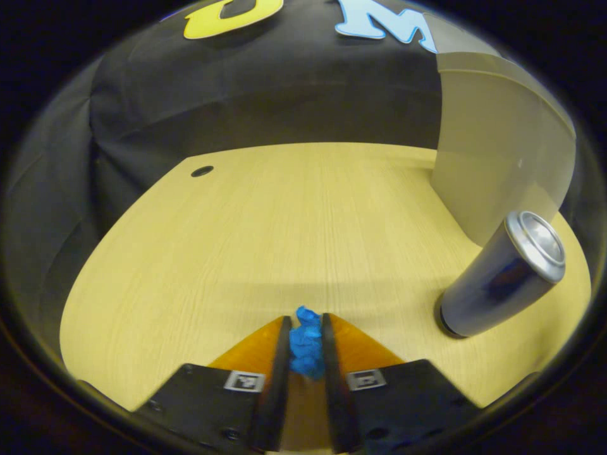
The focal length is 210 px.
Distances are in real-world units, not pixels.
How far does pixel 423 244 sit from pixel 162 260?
1.070ft

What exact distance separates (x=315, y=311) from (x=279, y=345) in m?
0.067

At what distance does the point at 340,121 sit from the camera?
17.57 inches

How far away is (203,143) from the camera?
19.83 inches

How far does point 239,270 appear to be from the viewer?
198 mm

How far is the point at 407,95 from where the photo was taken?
0.369m

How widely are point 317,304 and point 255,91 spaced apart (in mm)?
527

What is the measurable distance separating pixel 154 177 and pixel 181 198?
438 mm

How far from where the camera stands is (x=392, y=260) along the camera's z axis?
19.6 cm

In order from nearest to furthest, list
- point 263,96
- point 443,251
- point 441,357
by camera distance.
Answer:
point 441,357
point 443,251
point 263,96

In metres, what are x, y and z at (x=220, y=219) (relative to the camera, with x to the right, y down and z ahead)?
(-0.116, -0.013, 0.267)

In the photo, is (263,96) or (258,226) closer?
(258,226)

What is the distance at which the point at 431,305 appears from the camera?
149mm

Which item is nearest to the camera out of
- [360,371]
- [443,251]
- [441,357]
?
[360,371]

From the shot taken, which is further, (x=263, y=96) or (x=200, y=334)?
(x=263, y=96)

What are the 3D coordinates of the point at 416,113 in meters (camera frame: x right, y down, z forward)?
(0.304, -0.353, 0.401)

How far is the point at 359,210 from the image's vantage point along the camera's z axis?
26.6 centimetres

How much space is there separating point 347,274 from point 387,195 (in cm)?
17.4

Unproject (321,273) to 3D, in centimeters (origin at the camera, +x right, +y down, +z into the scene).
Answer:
(1.8, 5.1, 19.0)

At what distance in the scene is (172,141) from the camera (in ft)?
1.600

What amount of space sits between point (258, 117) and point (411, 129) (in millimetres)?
414

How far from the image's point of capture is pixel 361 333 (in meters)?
0.105

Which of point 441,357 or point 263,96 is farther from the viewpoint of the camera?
point 263,96
